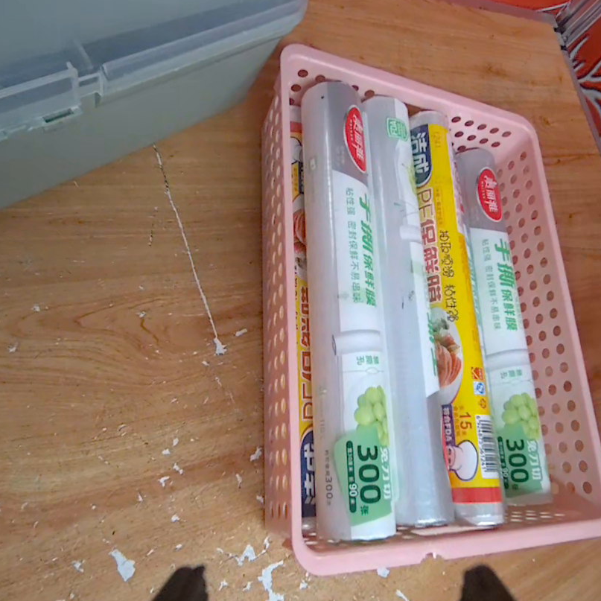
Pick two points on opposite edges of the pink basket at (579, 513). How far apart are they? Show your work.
Actual span ~ 33.7 cm
Edges: (384, 73), (445, 557)
Apparent span = sqrt((445 - 384)**2 + (557 - 73)**2) = 488 px
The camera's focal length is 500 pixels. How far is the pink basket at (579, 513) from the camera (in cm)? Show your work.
Depth = focal length * actual span / apparent span = 500 * 33.7 / 488 = 34.5 cm
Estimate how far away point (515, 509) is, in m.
0.402
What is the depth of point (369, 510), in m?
0.292
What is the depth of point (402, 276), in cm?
36.0
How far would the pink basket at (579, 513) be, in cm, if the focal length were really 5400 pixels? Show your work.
Depth = focal length * actual span / apparent span = 5400 * 33.7 / 488 = 372.9 cm
